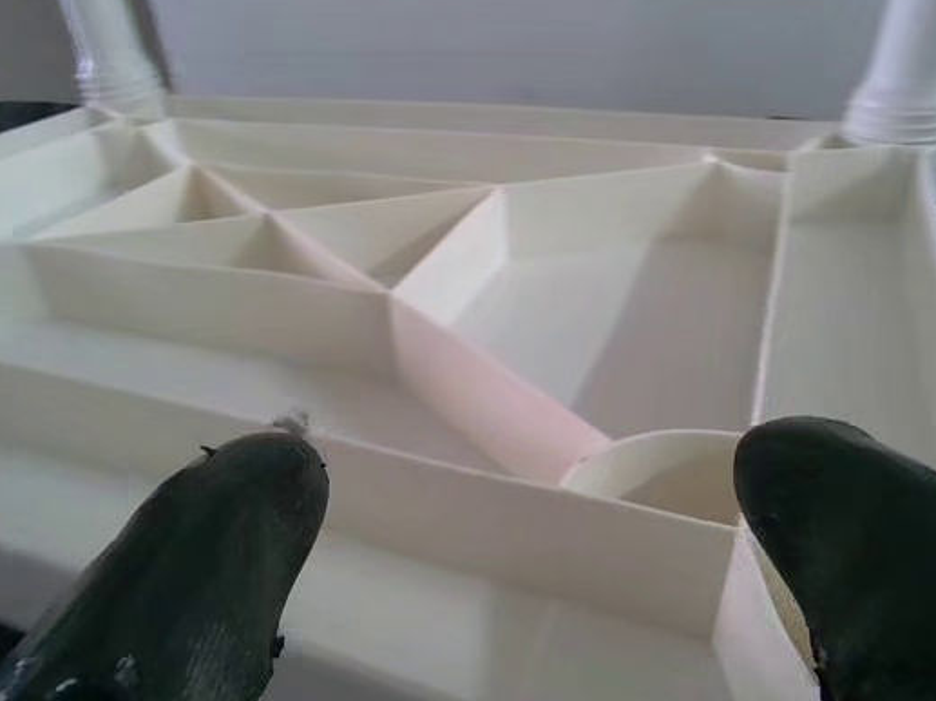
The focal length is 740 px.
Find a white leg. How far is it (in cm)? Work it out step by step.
Position in the image: (120, 80)
Edge pixels: (74, 47), (135, 30)
Apparent span = √((135 - 74)² + (47 - 30)²) = 63 px
Physical span ≈ 3.6 cm
Distance = focal length · physical span / apparent span = 740 · 3.6 / 63 = 42.3 cm
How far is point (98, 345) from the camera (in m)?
0.24
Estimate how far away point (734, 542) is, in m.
0.11
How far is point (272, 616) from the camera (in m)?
0.08
